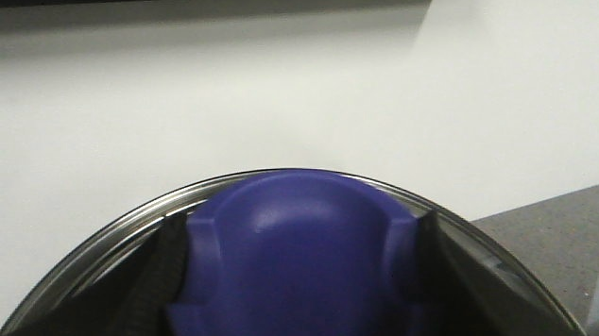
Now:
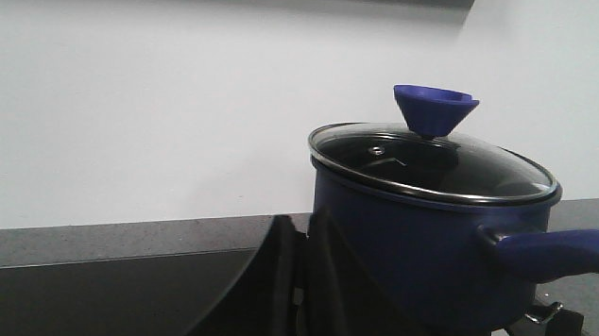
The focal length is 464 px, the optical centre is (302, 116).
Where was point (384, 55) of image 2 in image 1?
[319, 85]
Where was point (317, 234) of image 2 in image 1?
on the gripper
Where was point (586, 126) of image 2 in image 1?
[569, 122]
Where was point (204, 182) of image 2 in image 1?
hidden
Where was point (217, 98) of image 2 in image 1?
[85, 189]
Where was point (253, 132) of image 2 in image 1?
hidden
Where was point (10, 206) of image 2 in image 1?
out of view
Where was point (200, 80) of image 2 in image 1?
[52, 171]
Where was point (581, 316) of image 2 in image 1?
out of view
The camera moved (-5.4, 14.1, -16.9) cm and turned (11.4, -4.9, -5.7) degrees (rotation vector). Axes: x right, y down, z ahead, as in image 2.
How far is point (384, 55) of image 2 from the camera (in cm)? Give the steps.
In image 1: (319, 85)
Lens distortion: small
With the camera's turn undone = (319, 85) rotated by (-11.4, 4.9, 5.7) degrees = (358, 182)
Disparity in y = 182 - 55 = 127 px
Pixels from centre = 182 - 116 = 66 px
Depth = (focal length * move down - pixels from centre * move ahead) / disparity = (464 * 14.1 - 66 * (-16.9)) / 127 = (6542.4 - (-1115.4)) / 127 = 7657.8 / 127 = 60.3 cm
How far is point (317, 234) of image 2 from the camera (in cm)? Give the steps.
In image 1: it moves with the camera, so can't triangulate
Depth by eye ≈ 9.9 cm
